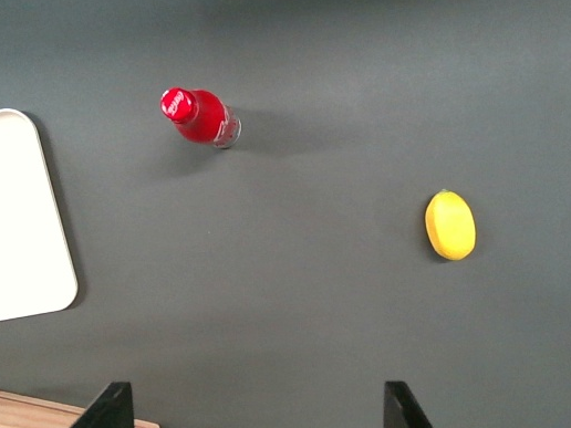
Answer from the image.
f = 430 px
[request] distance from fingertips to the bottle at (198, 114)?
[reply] 292 mm
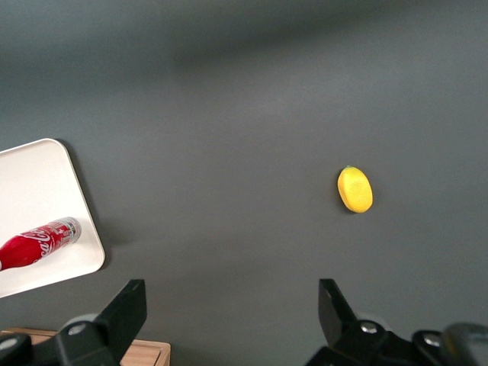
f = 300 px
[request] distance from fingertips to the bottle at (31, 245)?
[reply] 384 mm
